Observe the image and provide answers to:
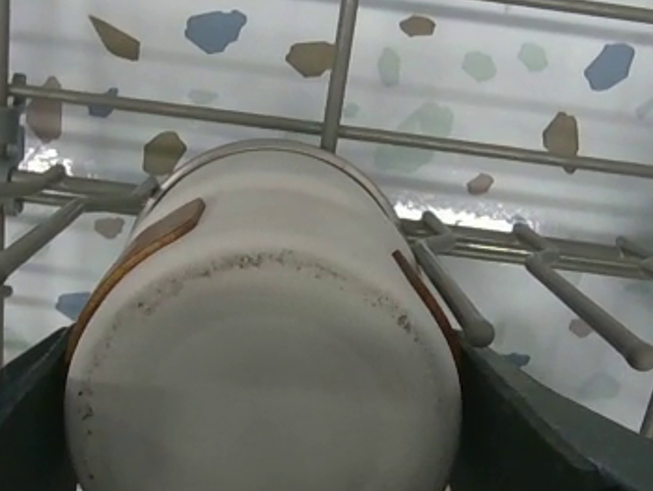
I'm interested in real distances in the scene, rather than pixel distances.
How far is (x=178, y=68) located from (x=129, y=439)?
0.468ft

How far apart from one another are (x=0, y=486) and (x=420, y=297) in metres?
0.07

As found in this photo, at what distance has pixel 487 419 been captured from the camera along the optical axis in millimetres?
116

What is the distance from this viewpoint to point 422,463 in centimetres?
11.7

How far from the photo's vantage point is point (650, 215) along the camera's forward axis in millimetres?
247

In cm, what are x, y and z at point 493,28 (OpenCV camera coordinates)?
(5.0, -6.5, 22.7)

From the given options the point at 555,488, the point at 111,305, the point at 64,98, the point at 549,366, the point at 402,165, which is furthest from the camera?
the point at 549,366

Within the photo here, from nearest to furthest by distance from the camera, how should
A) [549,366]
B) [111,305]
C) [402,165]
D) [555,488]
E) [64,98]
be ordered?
[555,488] → [111,305] → [64,98] → [402,165] → [549,366]

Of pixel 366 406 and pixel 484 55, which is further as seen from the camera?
pixel 484 55

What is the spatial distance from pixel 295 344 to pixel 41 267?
163 millimetres

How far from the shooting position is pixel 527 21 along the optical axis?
226 mm

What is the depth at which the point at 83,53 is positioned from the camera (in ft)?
0.73

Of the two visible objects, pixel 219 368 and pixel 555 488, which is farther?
pixel 219 368

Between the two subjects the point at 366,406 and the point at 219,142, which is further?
the point at 219,142

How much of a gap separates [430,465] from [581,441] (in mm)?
33

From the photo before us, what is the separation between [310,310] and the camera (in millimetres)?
109

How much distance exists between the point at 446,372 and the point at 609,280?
0.16 m

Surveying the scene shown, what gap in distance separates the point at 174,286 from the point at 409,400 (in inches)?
1.57

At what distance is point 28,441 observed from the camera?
104mm

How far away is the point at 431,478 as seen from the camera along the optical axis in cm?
11.8

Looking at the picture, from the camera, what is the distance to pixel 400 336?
0.364ft

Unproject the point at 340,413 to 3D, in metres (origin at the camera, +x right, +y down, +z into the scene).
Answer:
(0.002, 0.026, 0.113)

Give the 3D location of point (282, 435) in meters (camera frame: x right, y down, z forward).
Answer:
(-0.007, 0.030, 0.114)
